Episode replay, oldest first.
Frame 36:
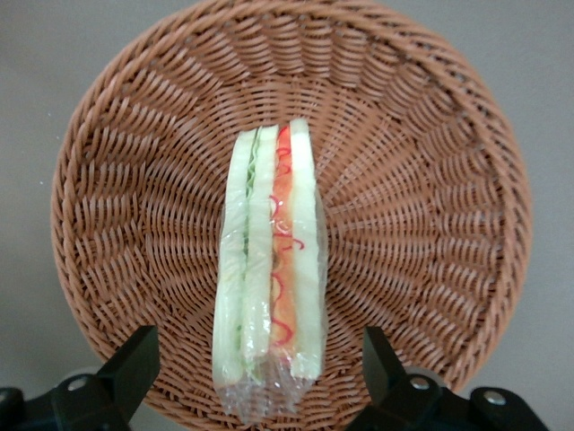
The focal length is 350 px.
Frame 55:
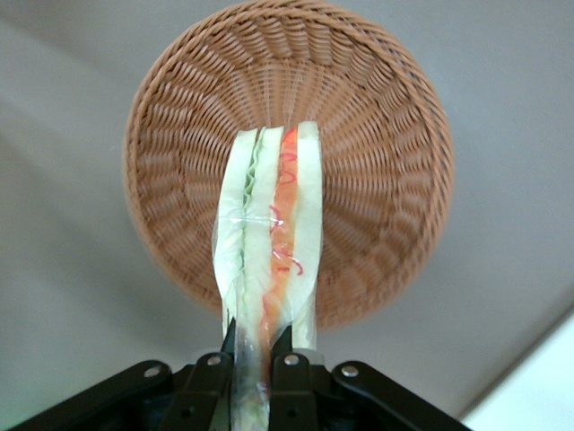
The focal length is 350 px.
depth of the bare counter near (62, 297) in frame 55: 44 centimetres
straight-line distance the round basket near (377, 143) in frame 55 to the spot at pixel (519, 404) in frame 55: 33 centimetres
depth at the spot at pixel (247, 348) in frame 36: 15 centimetres
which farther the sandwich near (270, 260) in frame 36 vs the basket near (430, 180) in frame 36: the basket
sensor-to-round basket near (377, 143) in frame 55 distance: 32 centimetres
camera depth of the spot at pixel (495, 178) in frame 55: 33 centimetres
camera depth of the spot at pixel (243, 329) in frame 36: 15 centimetres
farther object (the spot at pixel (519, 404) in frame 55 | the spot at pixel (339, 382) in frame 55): the spot at pixel (519, 404) in frame 55
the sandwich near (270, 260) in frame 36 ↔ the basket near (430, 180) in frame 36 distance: 14 centimetres
